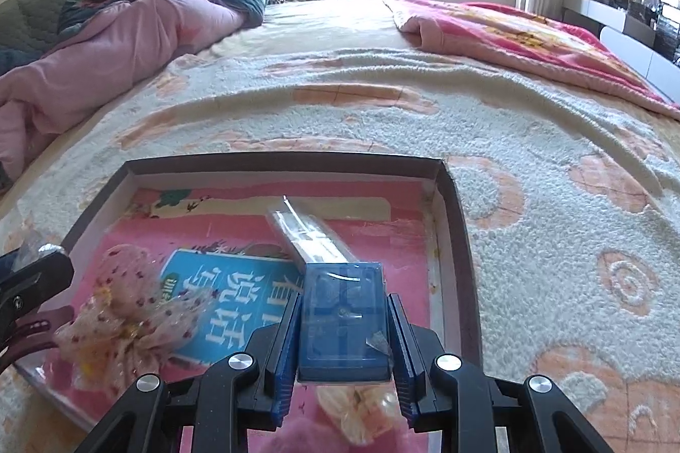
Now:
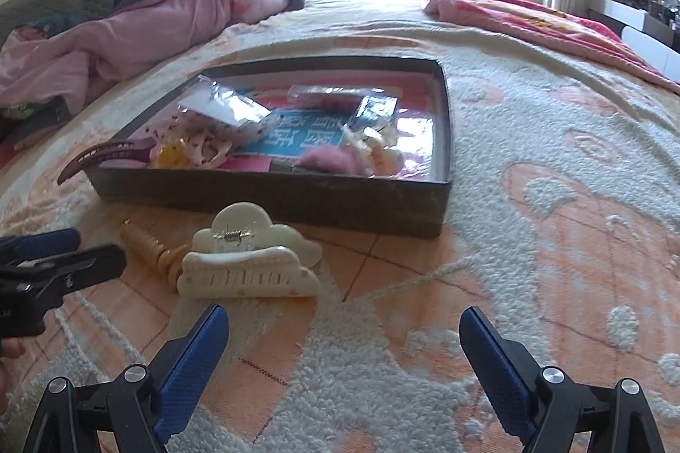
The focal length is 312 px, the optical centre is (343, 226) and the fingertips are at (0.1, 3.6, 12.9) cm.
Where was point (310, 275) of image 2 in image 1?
out of view
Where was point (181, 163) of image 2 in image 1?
[105, 380]
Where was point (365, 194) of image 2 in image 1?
out of view
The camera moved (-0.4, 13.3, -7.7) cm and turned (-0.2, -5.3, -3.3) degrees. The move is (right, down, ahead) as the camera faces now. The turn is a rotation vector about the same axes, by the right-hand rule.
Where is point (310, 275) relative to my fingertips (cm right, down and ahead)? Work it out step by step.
Same point in image 1: out of view, so can't triangulate
Estimated depth ≈ 13.9 cm
Right of the camera = (x - centre x) · depth / focal length = (310 - 343) · 13.9 / 312 = -1.5 cm
Down from the camera = (y - centre y) · depth / focal length = (275 - 226) · 13.9 / 312 = 2.2 cm
From the fingertips = (right, down, depth) - fingertips = (-1.5, 2.2, 13.9) - (0.1, 3.6, 12.9) = (-1.6, -1.4, 1.0) cm
Between the fingers? maybe
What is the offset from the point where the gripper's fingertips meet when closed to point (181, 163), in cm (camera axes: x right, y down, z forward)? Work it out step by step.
Same point in image 1: (105, 380)
Lens distortion: too large to triangulate
Estimated depth ≈ 23.1 cm
Right of the camera ≈ -13.5 cm
Down from the camera ≈ -5.2 cm
From the fingertips = (right, down, depth) - fingertips = (-13.5, -5.2, 23.1) - (0.1, 3.6, 12.9) = (-13.6, -8.8, 10.2) cm
Between the fingers? no
